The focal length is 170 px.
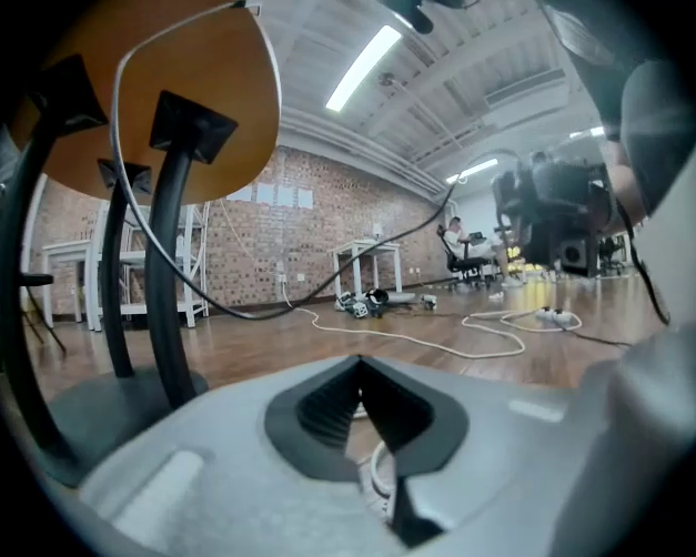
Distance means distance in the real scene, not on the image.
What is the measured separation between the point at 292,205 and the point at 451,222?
2.258 meters

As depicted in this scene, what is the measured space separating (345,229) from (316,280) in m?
0.856

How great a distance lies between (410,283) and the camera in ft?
10.148

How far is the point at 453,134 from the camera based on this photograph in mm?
1863

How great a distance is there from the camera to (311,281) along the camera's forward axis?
2.018 metres

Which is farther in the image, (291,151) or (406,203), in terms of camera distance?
(406,203)

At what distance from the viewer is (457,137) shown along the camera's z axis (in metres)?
1.917

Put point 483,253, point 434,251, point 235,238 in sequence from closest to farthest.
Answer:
point 235,238 < point 483,253 < point 434,251

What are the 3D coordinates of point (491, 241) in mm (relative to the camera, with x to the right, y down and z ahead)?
(1851, -479, 1733)

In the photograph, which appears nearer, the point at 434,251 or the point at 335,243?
the point at 335,243

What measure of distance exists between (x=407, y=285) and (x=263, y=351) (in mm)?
2862

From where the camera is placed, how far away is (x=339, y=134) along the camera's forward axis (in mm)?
1940

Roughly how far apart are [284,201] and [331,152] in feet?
3.883

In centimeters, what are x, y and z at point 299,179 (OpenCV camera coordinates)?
(-64.4, -129.9, 195.1)

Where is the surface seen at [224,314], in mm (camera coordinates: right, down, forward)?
(-1263, 373, 1480)

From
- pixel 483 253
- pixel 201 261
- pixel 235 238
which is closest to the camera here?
pixel 201 261

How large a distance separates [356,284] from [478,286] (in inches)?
70.34

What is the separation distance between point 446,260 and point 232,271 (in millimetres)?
4629

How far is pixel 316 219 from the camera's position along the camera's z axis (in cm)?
208.7

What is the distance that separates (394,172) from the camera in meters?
2.972

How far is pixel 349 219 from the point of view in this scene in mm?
2367

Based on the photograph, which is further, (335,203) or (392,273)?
(392,273)

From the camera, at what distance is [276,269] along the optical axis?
1.797 meters
